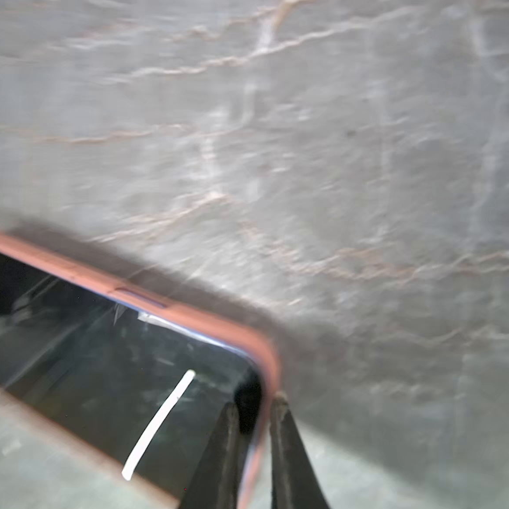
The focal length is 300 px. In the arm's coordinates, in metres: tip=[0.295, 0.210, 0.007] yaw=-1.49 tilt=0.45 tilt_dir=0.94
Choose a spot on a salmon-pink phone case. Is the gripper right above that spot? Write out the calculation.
Salmon-pink phone case: at (229, 333)
Where the gripper would land: (250, 418)
Error right in the image ≈ -0.006 m
Error up in the image ≈ 0.027 m
Image right, in the arm's axes = (cos(yaw), sin(yaw)) = (cos(-1.49), sin(-1.49)) = (0.081, -0.997)
Image up, in the arm's axes = (-sin(yaw), cos(yaw)) = (0.997, 0.081)
Move = error right · image right + error up · image up = -0.006 · (0.081, -0.997) + 0.027 · (0.997, 0.081) = (0.026, 0.008) m
Goal = tip + move = (0.295, 0.210) + (0.026, 0.008) = (0.321, 0.218) m
Length of the move = √(0.026² + 0.008²) = 0.027 m
Lined up (within 0.02 m)? 0.027 ≥ 0.02, so no
